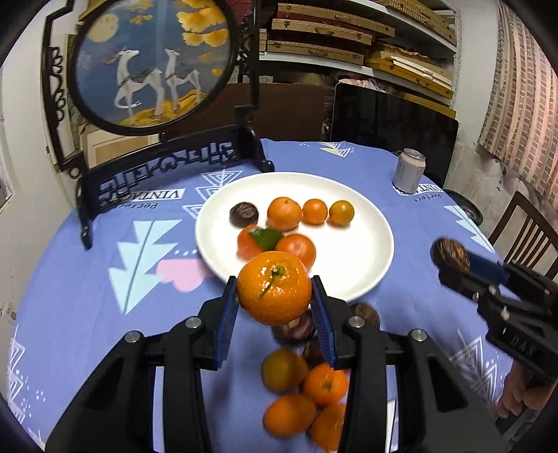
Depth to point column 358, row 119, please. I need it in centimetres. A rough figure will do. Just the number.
95
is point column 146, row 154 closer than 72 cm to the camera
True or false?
true
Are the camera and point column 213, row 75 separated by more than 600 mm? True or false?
false
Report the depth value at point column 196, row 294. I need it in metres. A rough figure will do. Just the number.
0.22
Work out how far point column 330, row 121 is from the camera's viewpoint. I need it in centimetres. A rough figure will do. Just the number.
104
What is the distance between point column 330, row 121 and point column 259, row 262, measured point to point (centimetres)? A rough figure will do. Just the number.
115
